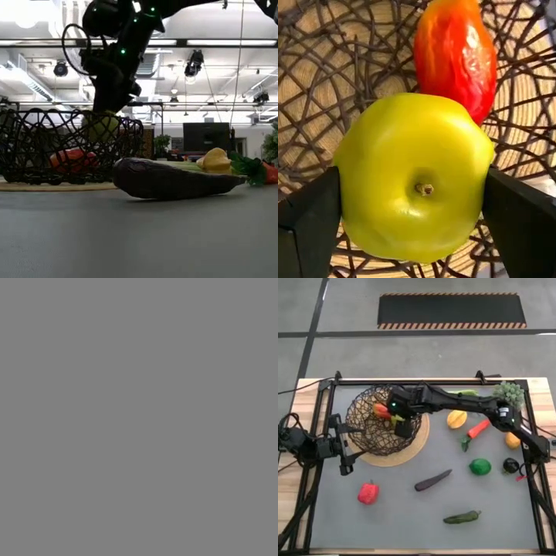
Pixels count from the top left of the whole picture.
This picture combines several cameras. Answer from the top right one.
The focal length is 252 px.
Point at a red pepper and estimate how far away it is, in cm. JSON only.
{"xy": [456, 51], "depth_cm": 18.2}
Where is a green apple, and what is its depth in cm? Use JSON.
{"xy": [414, 176], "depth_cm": 9.7}
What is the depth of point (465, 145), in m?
0.094
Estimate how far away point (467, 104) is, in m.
0.185
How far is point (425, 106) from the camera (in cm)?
9.6
